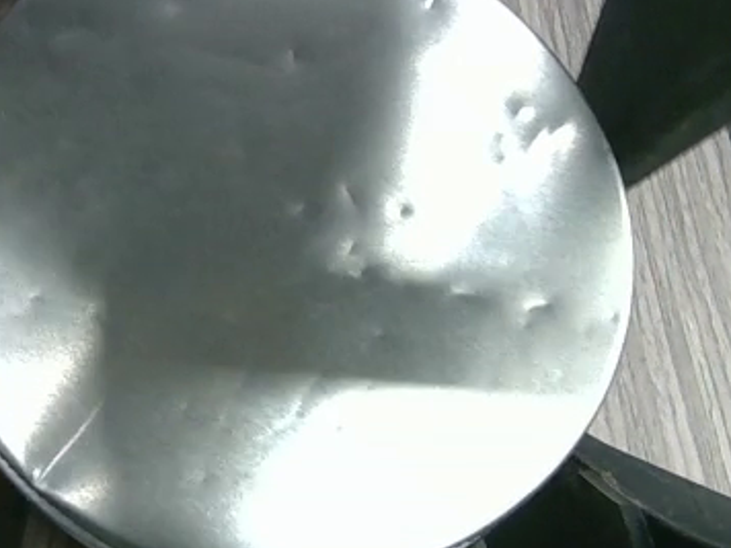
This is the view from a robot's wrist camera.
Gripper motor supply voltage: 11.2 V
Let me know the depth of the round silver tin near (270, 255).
3.5 inches
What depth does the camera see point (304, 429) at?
3.3 inches
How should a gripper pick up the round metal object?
Grip it gently by its rim, since the smooth metal could slip and dents easily.
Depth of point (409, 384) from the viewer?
3.4 inches
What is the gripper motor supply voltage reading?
The gripper motor supply voltage is 11.2 V.
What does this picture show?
It shows a close-up of a round, shiny, dented metal surface with dark objects around its edge and a grey wood-grain surface beneath.
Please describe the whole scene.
A round, silver-coloured metal object fills most of the view, its surface marked with small dents and crossed by bright reflections and darker shadowy areas. Dark parts show at the upper right and lower right. A grey surface with a wood-grain pattern is visible along the right side.
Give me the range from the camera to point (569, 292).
3.7 inches
